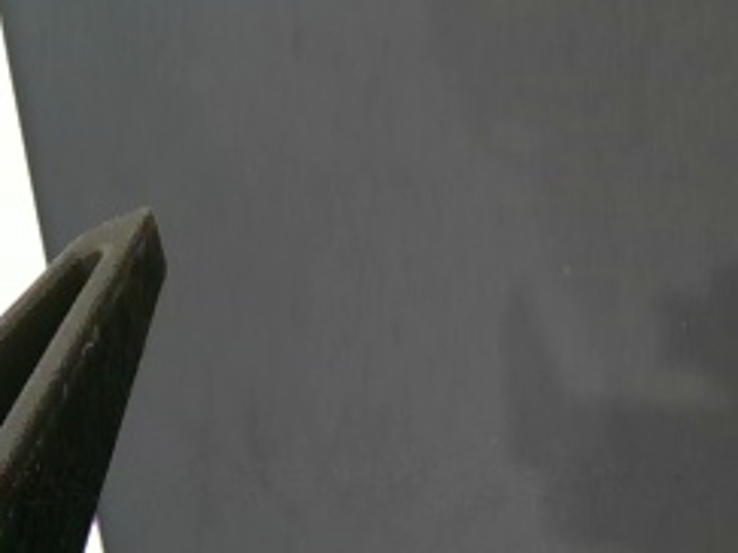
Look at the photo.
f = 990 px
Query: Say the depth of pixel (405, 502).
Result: Close to 35.7 cm.
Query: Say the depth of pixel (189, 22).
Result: Close to 37.5 cm.
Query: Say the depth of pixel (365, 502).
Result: Close to 36.2 cm.
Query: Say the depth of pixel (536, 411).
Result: Close to 33.7 cm.
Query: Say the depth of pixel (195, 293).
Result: Close to 38.3 cm.
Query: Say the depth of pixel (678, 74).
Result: Close to 31.2 cm.
